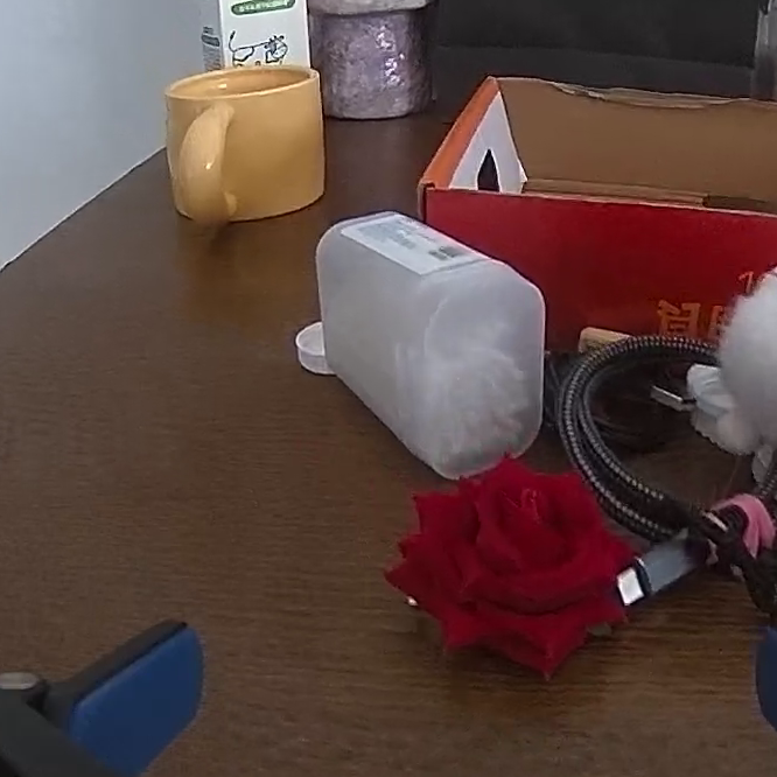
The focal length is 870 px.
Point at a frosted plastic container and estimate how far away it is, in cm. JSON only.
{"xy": [431, 359], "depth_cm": 26.0}
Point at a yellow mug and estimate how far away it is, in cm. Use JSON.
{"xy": [244, 144], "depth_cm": 46.2}
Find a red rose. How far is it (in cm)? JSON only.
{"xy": [506, 564], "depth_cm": 20.8}
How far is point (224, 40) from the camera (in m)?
0.600
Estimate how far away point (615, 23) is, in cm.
63.8
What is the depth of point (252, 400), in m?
0.325
